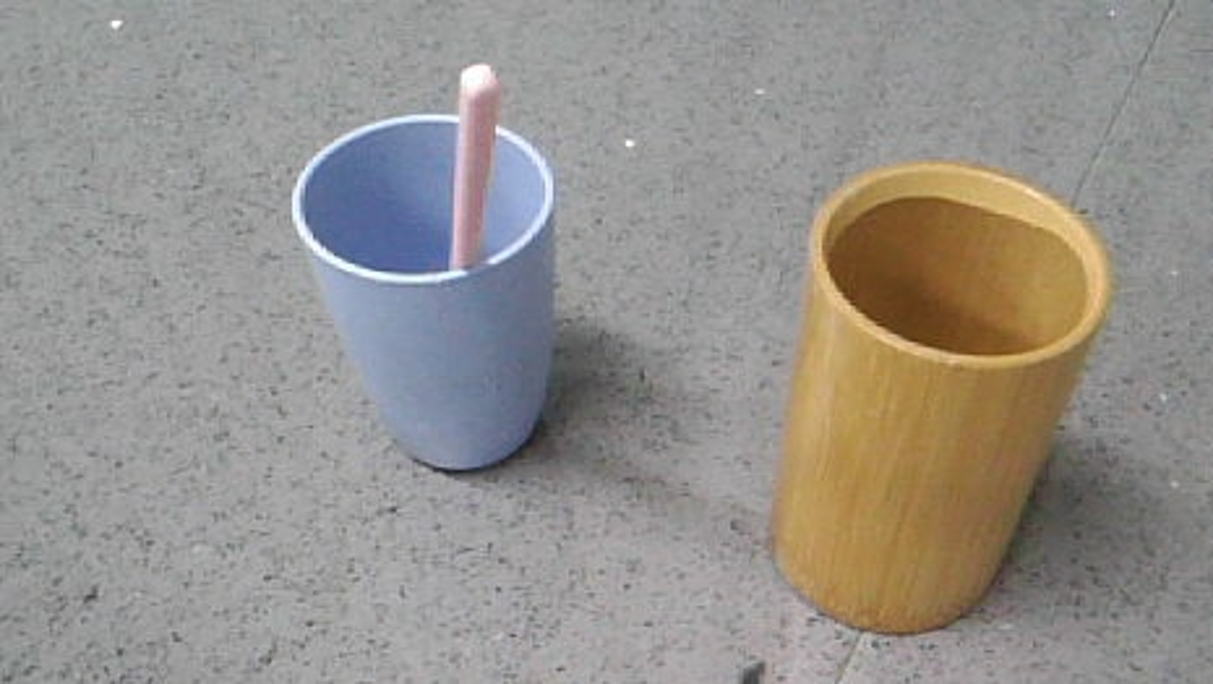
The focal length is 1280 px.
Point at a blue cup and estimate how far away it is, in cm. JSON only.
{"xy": [452, 345], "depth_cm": 39.5}
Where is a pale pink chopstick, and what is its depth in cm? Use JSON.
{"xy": [481, 90], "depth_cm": 27.4}
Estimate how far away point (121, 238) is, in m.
0.53
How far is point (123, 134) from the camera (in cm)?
57.3
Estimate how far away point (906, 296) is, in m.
0.40
